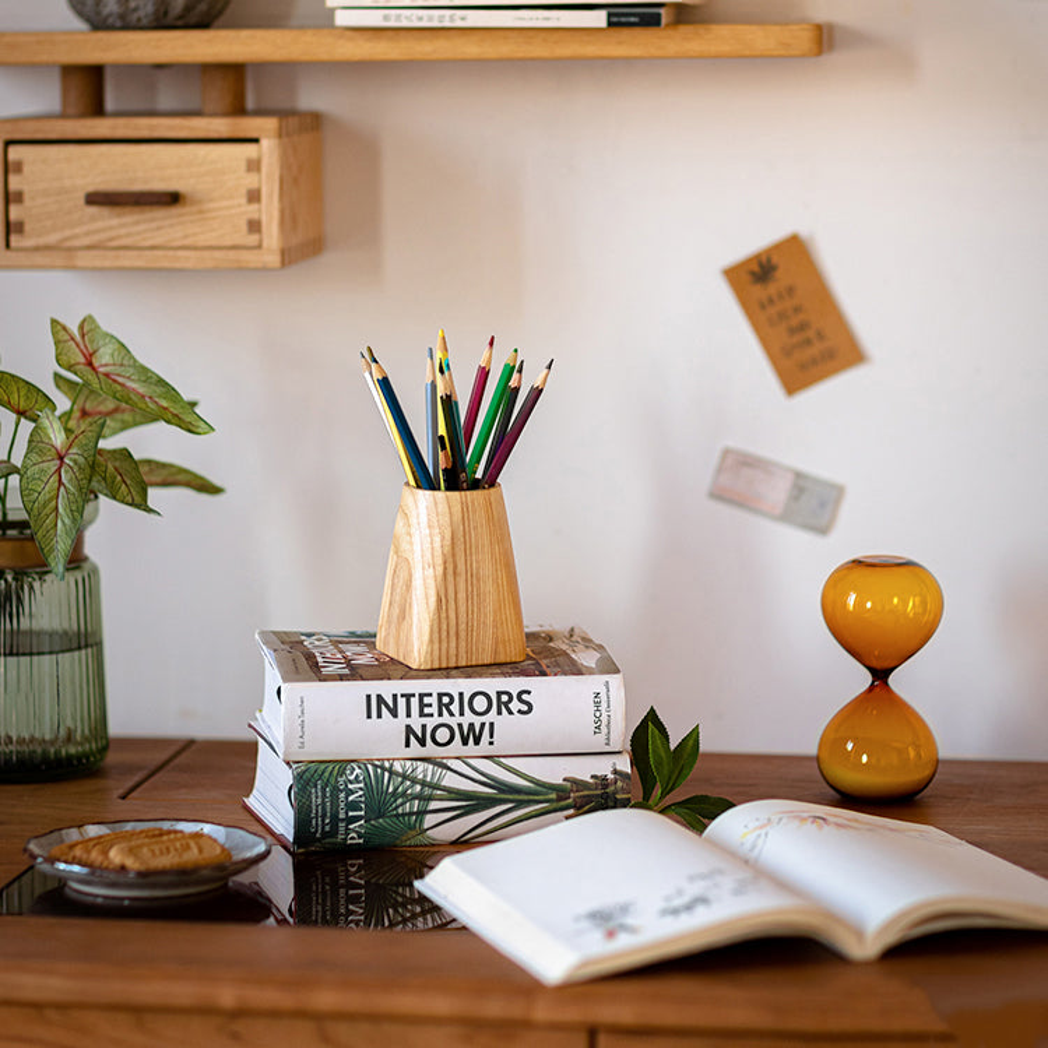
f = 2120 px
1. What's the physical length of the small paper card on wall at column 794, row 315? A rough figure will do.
0.1 m
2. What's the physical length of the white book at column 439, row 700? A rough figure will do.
0.2 m
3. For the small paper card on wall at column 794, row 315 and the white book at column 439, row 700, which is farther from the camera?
the small paper card on wall
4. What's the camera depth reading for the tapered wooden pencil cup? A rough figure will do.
1.2 m
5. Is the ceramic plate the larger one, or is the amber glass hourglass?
the amber glass hourglass
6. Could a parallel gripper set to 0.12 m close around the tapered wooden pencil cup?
yes
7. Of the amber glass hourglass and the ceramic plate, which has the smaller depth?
the ceramic plate
